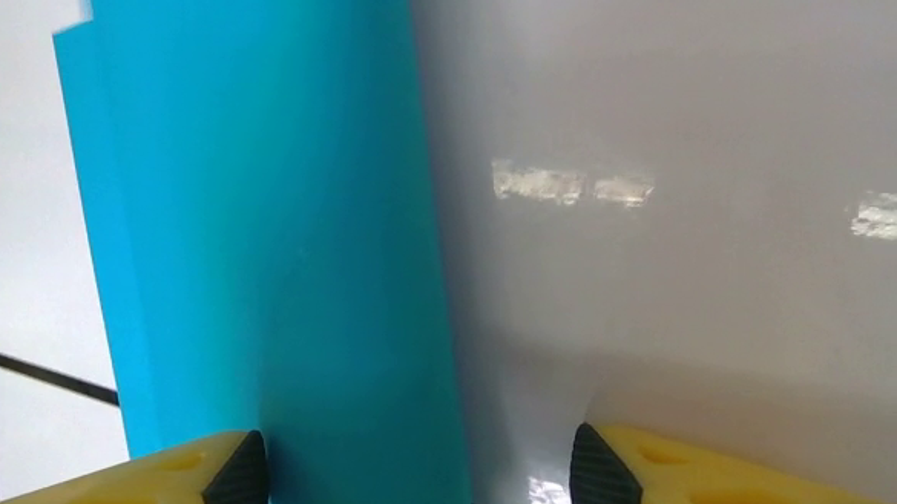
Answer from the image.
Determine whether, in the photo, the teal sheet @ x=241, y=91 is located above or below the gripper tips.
Above

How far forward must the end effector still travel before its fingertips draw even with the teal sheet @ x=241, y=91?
~0.021 metres

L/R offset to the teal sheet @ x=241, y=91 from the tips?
Left by 0.026 metres

